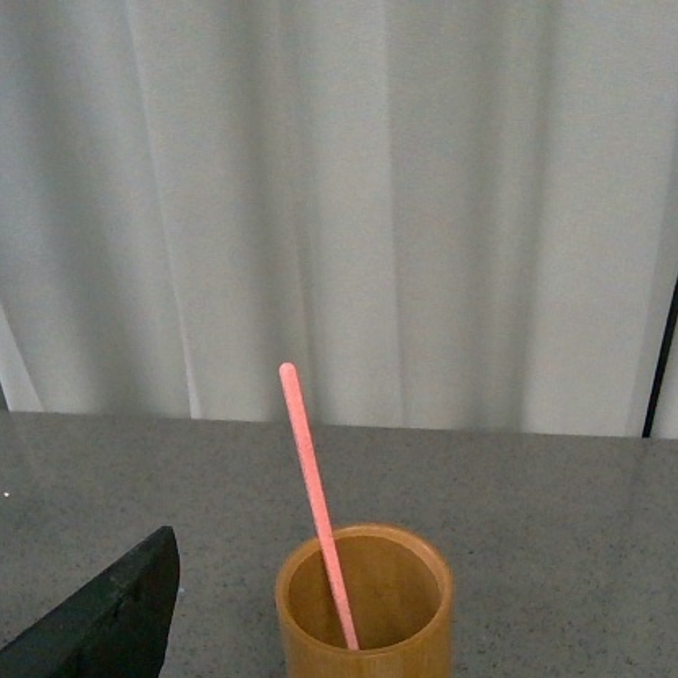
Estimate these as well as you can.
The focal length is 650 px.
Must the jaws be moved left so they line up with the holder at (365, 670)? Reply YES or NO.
YES
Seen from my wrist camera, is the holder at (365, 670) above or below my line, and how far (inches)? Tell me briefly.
It's 6.0 inches down.
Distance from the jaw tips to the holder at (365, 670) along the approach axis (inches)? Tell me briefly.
I'd say 3.7 inches.
